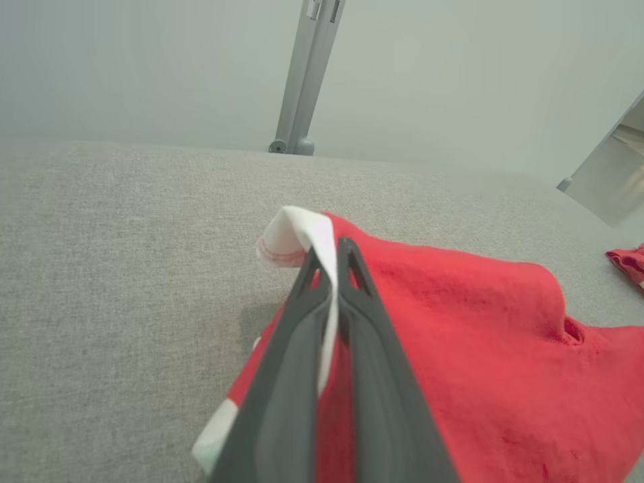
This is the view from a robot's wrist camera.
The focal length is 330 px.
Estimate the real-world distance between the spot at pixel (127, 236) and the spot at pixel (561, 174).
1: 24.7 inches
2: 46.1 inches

2

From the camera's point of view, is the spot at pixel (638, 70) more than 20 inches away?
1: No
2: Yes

2

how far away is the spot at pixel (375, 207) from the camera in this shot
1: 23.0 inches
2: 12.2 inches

2

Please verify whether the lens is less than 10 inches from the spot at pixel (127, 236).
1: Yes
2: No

1

